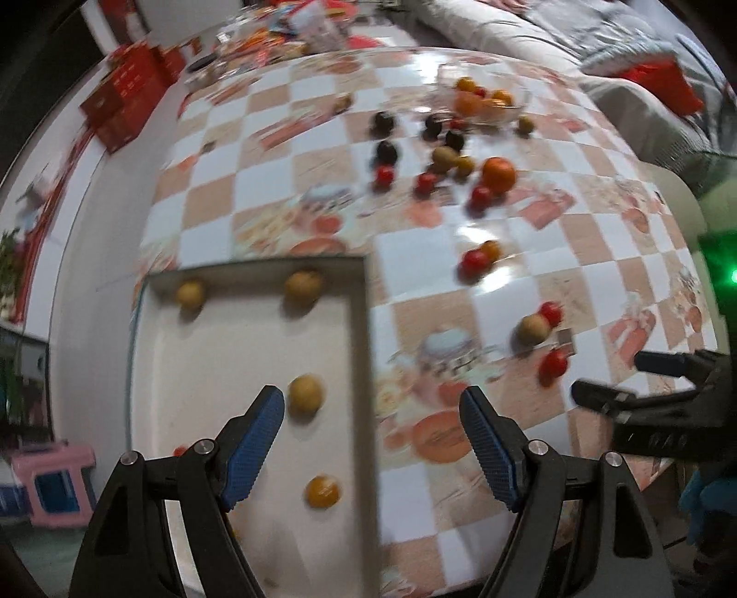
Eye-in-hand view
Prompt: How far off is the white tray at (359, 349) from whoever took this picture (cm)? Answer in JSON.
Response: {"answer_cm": 21.1}

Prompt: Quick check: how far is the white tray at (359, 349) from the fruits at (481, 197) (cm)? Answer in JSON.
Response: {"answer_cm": 17.5}

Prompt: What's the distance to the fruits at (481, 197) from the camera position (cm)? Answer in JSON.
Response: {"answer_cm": 23.2}

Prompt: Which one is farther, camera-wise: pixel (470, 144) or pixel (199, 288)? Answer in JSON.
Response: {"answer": "pixel (470, 144)"}

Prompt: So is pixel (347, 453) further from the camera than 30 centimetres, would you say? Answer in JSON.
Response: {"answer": false}

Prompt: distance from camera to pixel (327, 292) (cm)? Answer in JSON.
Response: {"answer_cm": 22.4}

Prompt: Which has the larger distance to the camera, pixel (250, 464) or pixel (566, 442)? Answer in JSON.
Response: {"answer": "pixel (566, 442)"}

